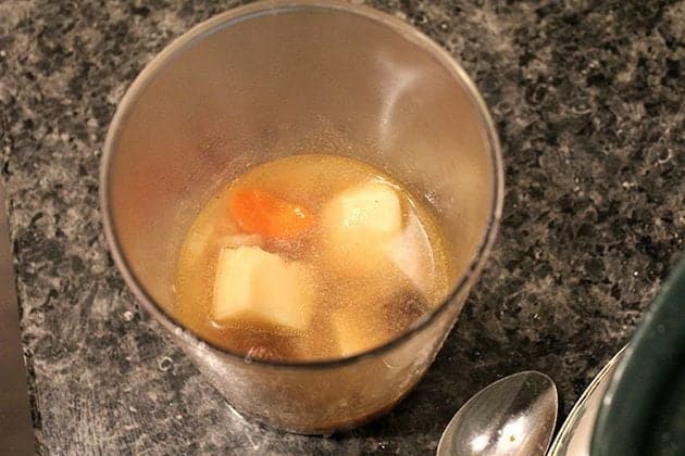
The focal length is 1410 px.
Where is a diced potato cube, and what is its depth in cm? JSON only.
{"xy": [261, 289], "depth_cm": 32.7}
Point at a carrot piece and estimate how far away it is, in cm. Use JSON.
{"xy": [268, 214], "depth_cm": 34.7}
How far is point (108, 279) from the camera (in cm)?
35.9
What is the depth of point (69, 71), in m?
0.386
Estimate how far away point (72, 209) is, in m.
0.368
